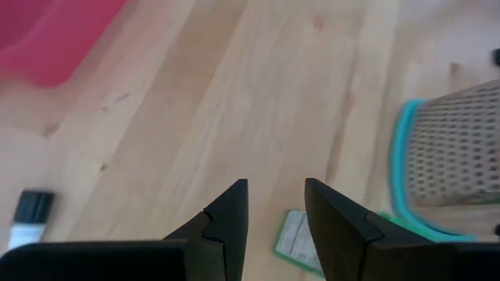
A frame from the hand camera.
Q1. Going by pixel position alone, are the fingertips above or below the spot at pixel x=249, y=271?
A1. Above

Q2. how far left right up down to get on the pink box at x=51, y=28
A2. Left by 13.9 cm, then up by 7.0 cm

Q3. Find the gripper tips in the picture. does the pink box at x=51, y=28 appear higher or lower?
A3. Higher

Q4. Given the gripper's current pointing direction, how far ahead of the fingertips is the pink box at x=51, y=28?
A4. Around 7.8 cm

